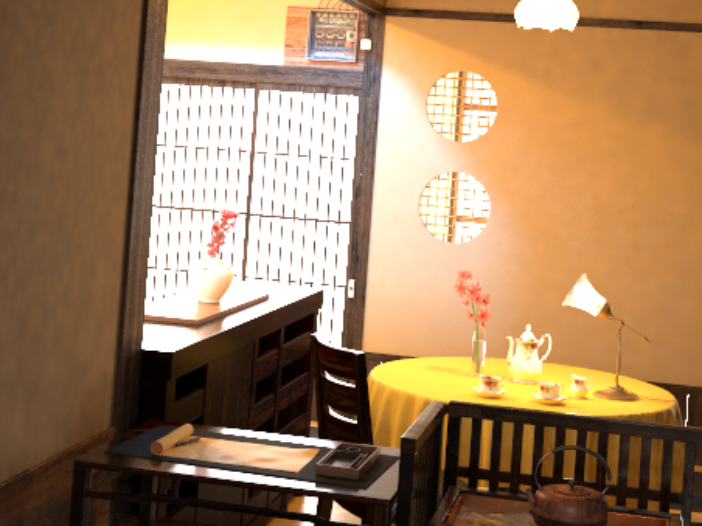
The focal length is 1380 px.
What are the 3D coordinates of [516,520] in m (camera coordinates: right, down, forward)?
(0.45, 0.70, 3.89)

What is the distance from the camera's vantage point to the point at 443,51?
8050 mm

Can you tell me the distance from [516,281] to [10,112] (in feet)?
16.4

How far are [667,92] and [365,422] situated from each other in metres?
3.70

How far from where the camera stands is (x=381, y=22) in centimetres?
811

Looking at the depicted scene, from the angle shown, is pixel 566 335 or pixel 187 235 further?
pixel 187 235

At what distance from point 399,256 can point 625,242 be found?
1311 millimetres

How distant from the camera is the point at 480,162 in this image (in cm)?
806

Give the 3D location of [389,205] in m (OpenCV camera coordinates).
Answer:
(0.23, -0.34, 8.18)

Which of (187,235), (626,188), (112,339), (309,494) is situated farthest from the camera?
(187,235)

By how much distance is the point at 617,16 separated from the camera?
7827 mm

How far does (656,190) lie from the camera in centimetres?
786

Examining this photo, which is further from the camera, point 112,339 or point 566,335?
point 566,335

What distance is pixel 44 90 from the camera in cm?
363

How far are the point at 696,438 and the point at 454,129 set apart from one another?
829 cm

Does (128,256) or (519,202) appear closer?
(128,256)

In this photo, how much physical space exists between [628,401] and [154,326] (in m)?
2.04

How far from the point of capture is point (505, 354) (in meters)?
8.11

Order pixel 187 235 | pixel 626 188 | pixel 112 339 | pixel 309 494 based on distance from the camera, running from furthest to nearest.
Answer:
pixel 187 235, pixel 626 188, pixel 112 339, pixel 309 494

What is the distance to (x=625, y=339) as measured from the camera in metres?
7.97

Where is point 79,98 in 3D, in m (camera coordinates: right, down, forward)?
(-0.77, -0.46, 3.87)

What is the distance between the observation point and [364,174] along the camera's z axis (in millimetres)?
8194

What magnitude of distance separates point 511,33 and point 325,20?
3.68ft
